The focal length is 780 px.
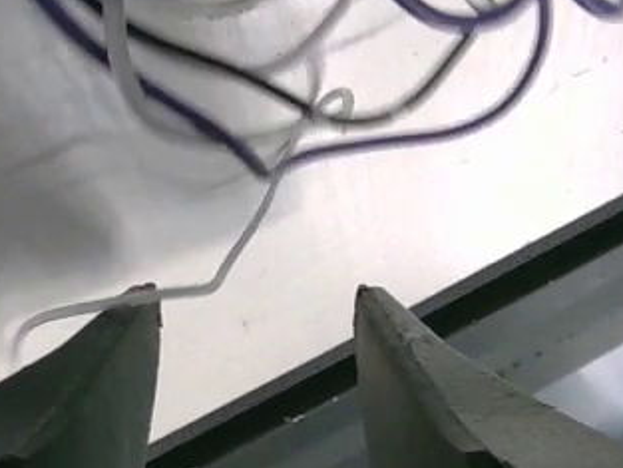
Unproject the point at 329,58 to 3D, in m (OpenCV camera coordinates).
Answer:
(0.003, -0.030, 0.134)

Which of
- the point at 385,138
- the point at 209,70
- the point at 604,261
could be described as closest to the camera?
the point at 209,70

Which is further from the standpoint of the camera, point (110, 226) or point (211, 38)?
point (110, 226)

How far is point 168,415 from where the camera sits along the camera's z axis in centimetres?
21.8

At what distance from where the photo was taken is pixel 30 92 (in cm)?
10.8

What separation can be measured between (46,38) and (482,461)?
7.6 cm

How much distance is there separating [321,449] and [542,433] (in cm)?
23.0

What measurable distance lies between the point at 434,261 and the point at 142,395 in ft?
0.37

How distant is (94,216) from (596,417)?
49.5 centimetres

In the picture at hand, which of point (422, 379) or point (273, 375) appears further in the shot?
point (273, 375)

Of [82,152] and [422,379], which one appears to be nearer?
[422,379]

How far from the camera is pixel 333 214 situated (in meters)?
0.18

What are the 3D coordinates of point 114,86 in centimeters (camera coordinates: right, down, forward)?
(-3.0, -2.2, 11.5)

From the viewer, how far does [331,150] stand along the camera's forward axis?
155 mm

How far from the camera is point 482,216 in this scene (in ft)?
0.70

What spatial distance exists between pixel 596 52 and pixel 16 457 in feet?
0.50

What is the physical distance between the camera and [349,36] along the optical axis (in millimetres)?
131

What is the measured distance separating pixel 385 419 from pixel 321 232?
6.9 cm

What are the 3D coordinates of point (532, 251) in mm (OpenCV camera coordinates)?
(70, 6, 254)

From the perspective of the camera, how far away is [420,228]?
0.20m

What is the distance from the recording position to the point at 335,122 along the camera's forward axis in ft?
0.49

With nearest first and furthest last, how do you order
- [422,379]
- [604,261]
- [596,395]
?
1. [422,379]
2. [604,261]
3. [596,395]

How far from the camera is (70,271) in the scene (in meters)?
0.14
